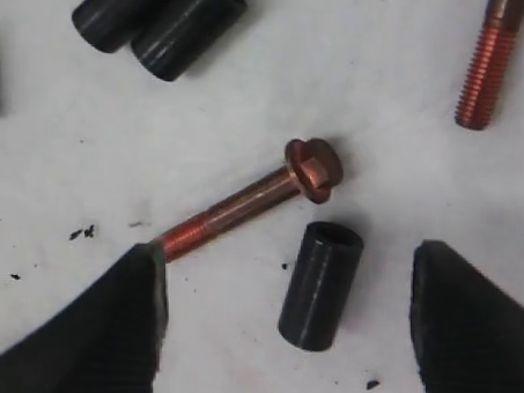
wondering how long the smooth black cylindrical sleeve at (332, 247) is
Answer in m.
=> about 0.036 m
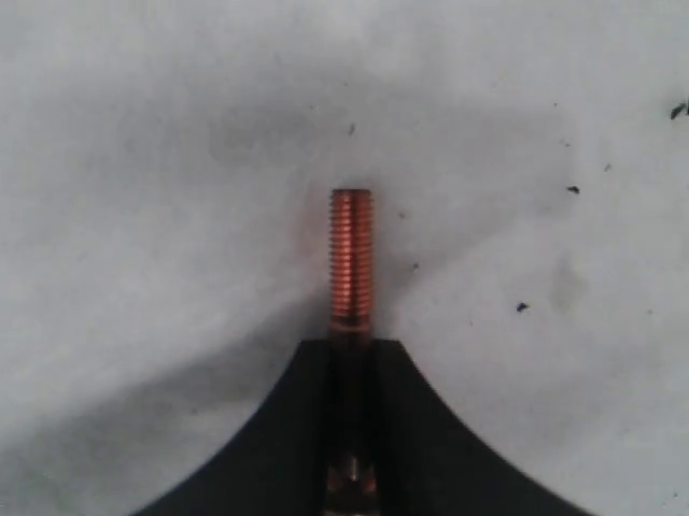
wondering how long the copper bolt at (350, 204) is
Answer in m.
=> about 0.030 m
